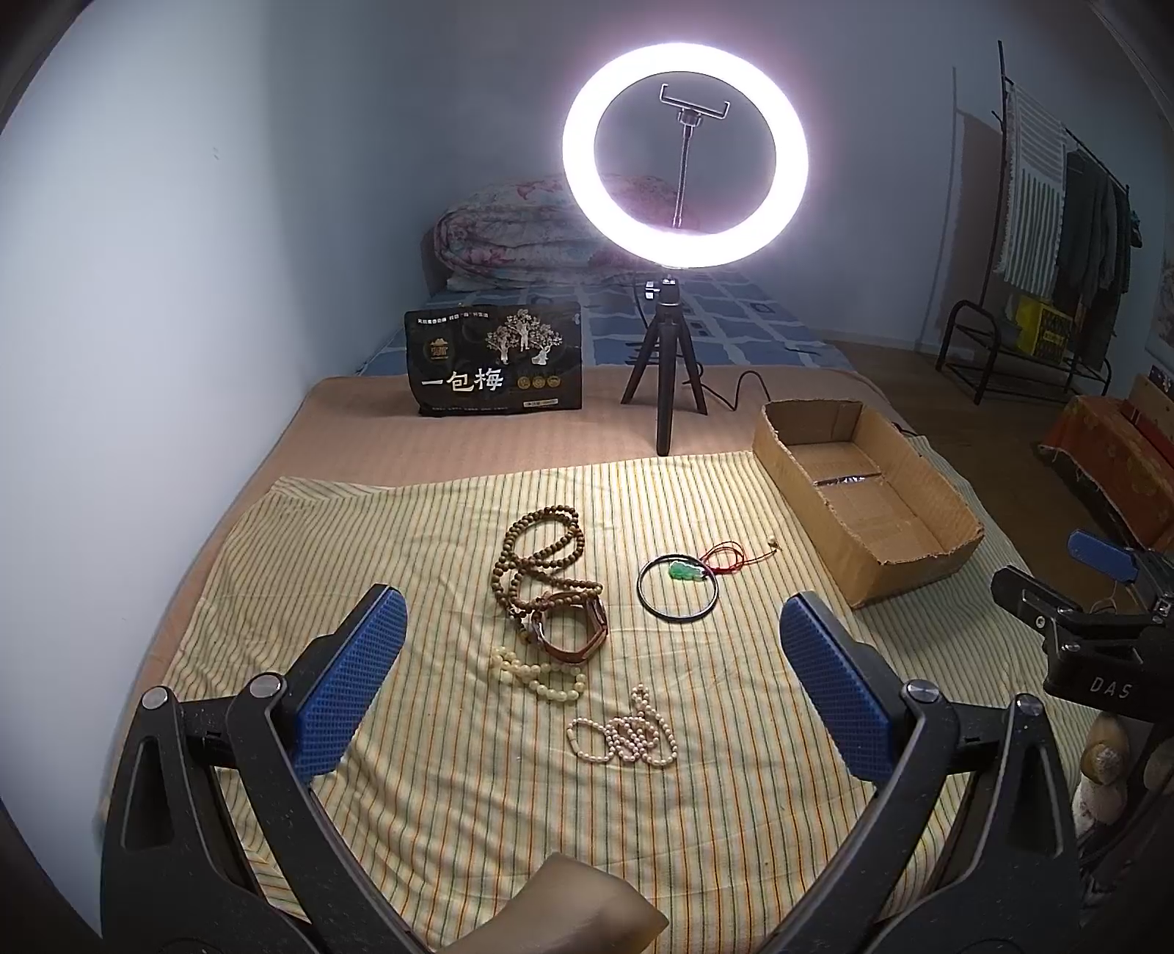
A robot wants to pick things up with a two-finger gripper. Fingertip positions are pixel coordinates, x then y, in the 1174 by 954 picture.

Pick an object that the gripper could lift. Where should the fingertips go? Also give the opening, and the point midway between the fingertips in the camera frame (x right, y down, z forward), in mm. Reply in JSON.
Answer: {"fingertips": [[503, 625], [613, 604]], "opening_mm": 90, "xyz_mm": [-24, 120, 345]}

